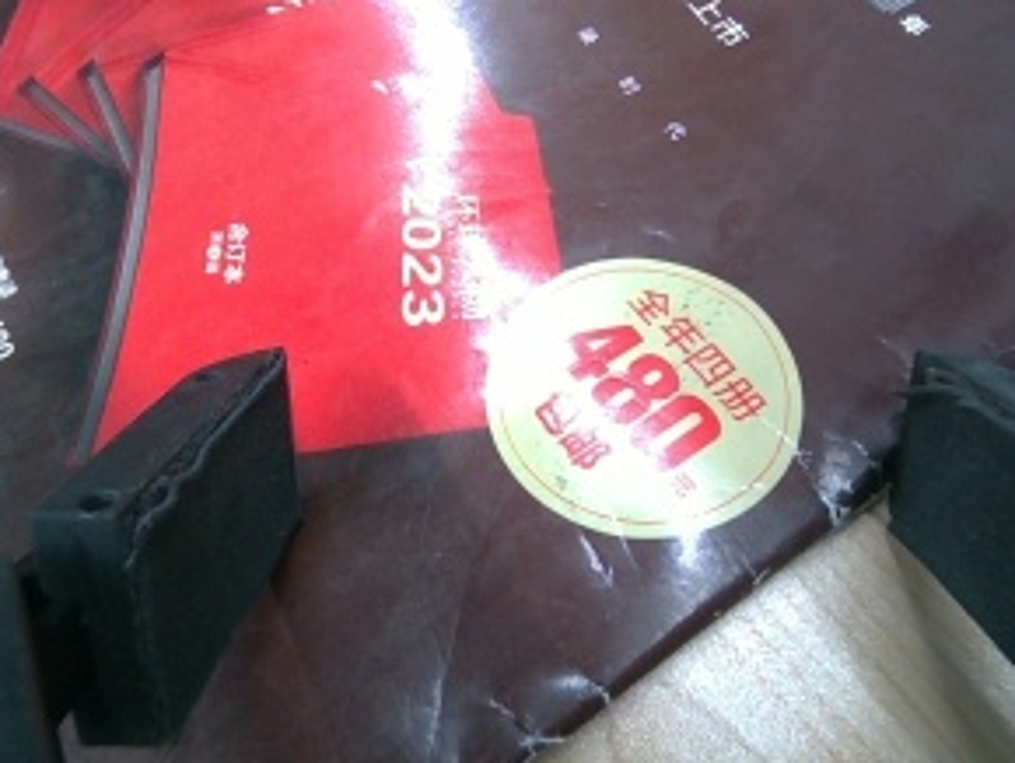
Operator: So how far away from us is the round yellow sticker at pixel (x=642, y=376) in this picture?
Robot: Looks like 0.107 meters.
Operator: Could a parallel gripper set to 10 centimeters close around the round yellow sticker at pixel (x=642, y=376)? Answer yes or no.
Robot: Yes
